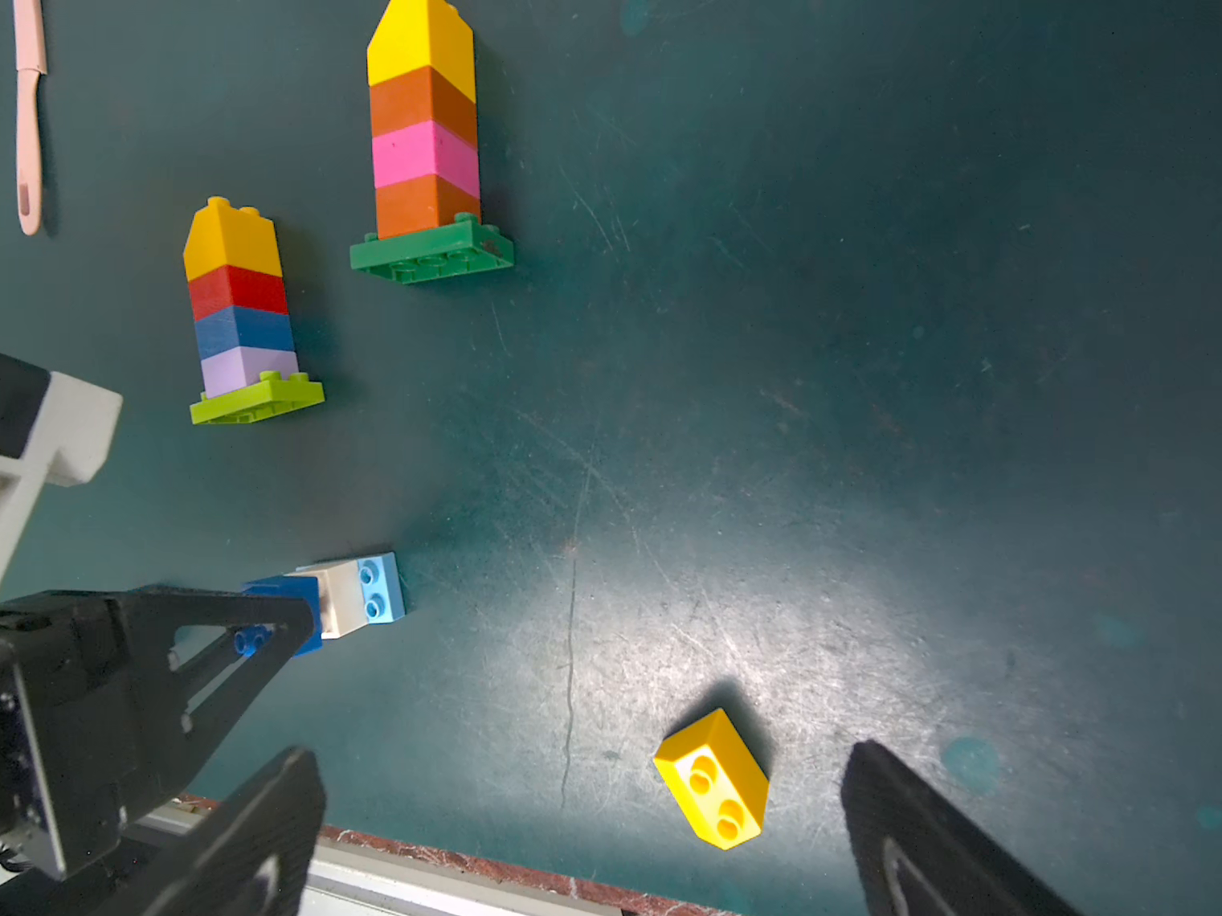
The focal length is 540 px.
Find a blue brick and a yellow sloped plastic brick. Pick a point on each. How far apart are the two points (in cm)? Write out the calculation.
Blue brick: at (378, 567), depth ≈ 27.3 cm
Yellow sloped plastic brick: at (427, 38), depth ≈ 21.2 cm
Difference in the image plane ≈ 20.7 cm
Depth difference = 27.3 - 21.2 = 6.1 cm
Distance = √(difference in the image plane² + depth difference²) = √(20.7² + 6.1²) = 21.6 cm
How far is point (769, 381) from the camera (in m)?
0.200
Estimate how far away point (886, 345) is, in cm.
18.4
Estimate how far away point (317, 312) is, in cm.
29.0
